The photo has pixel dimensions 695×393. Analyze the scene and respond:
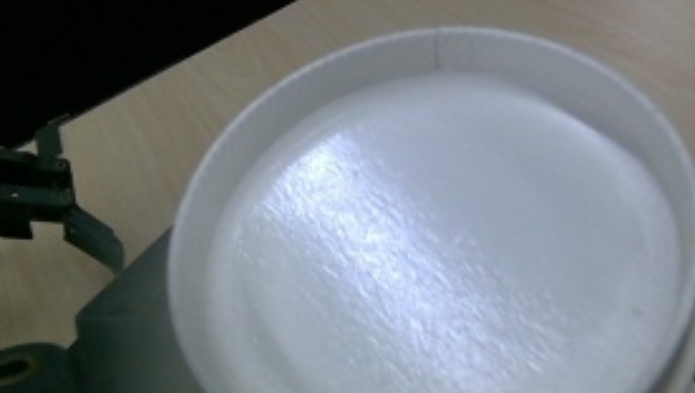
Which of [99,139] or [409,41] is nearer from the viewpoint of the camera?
[409,41]

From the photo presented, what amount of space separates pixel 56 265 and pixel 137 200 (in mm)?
71

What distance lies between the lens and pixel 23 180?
0.304 meters

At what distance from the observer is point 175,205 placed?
0.421 m

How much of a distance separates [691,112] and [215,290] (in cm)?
38.8

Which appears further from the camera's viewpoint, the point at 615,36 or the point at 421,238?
the point at 615,36

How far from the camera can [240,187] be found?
0.089 meters

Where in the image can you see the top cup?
(439, 278)

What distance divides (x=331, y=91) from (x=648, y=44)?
15.99 inches

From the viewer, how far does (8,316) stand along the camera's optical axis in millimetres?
399

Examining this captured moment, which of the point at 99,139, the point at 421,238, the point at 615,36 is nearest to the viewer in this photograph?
the point at 421,238

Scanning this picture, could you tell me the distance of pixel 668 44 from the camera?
40.3 centimetres

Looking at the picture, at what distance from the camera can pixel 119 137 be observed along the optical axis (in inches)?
19.15

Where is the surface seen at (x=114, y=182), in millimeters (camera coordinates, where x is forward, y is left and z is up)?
(453, 184, 11)

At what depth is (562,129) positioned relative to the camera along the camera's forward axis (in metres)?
0.082

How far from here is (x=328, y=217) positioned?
0.271 feet

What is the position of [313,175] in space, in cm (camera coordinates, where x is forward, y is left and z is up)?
(8.8, 0.5, 0.3)

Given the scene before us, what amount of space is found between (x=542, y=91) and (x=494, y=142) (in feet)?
0.041
